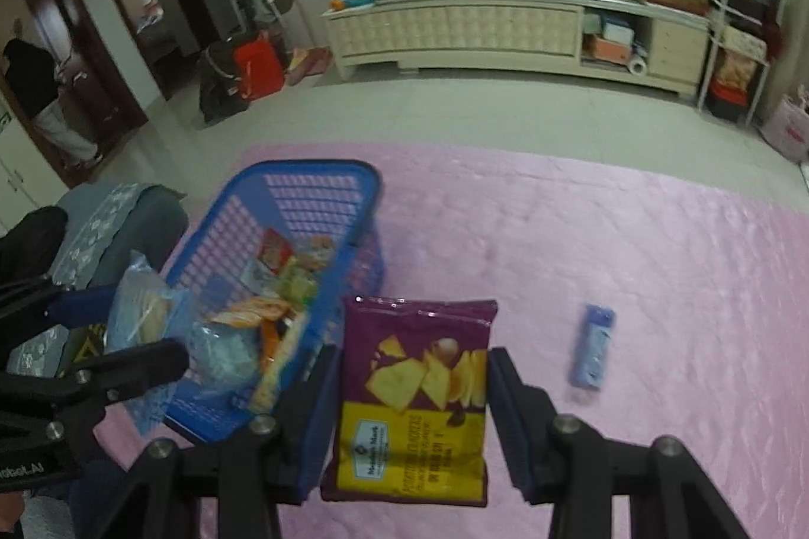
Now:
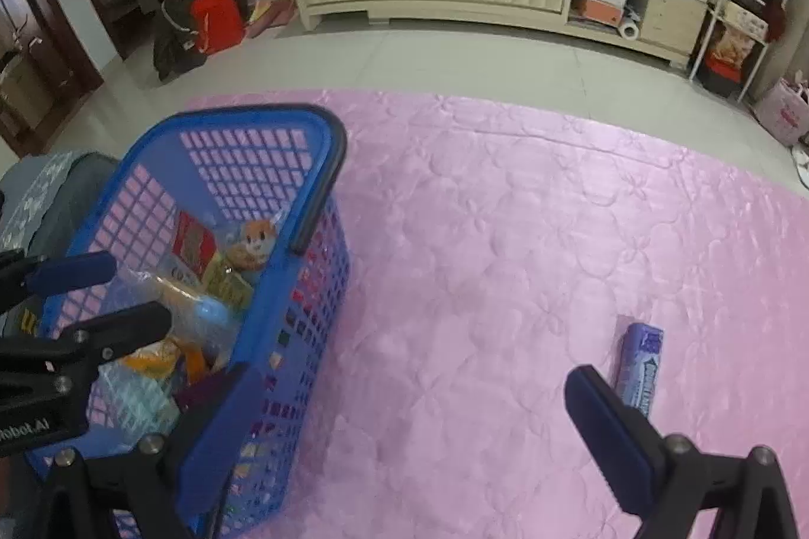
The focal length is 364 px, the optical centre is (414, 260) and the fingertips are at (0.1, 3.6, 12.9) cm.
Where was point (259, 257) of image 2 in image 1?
[322, 262]
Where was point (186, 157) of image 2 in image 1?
[268, 191]
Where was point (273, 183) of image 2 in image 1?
[333, 212]
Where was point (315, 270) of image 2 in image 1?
[361, 270]
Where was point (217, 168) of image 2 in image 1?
[291, 200]
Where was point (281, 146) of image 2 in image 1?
[339, 186]
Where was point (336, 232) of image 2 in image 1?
[375, 247]
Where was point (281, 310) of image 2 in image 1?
[337, 298]
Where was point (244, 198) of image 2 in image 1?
[309, 223]
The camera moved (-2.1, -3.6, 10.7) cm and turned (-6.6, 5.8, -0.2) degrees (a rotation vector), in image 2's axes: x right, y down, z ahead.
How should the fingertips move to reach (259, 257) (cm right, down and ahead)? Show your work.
Match in image 1: (322, 262)
Lens distortion: small
Without the rotation = (322, 262) rotated by (6.6, -5.8, 0.2) degrees = (281, 219)
Disparity in y = 219 − 257 = -38 px
Pixels from centre = 219 − 260 = -41 px
Depth = (focal length × move down − pixels from centre × move ahead) ÷ disparity = (364 × (-3.6) − (-41) × 10.7) ÷ (-38) = (-1310.4 − (-438.7)) ÷ (-38) = -871.7 ÷ (-38) = 22.9 cm
Right of the camera ≈ -10.4 cm
Down from the camera ≈ -0.2 cm
Offset = (right, down, depth) − fingertips = (-10.4, -0.2, 22.9) − (0.1, 3.6, 12.9) = (-10.5, -3.8, 10.0) cm
Between the fingers? no
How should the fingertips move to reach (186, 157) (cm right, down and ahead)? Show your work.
Match in image 1: (268, 191)
Lens distortion: too large to triangulate
Depth ≈ 22.2 cm
Right of the camera ≈ -16.8 cm
Down from the camera ≈ -7.6 cm
Offset = (right, down, depth) − fingertips = (-16.8, -7.6, 22.2) − (0.1, 3.6, 12.9) = (-16.9, -11.2, 9.3) cm
Between the fingers? no
